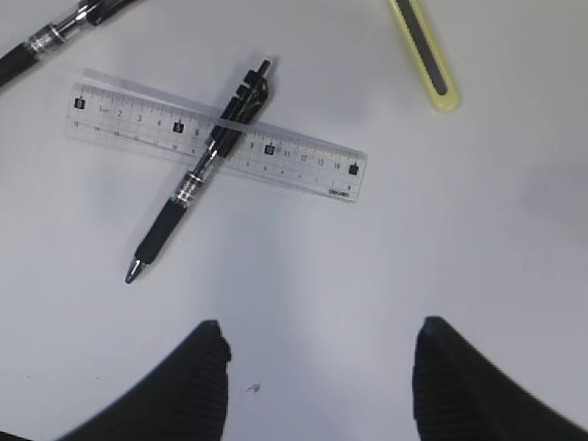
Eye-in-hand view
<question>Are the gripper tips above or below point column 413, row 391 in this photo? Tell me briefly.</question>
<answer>In the photo, the gripper tips are above point column 413, row 391.</answer>
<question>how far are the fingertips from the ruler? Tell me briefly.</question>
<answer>My estimate: 8.0 inches.</answer>
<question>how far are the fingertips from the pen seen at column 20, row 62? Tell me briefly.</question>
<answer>My estimate: 9.7 inches.</answer>
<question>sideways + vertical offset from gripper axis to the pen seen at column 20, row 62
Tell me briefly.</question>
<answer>Go 6.1 inches to the left and 1.6 inches up.</answer>
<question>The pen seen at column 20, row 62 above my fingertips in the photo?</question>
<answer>Yes.</answer>
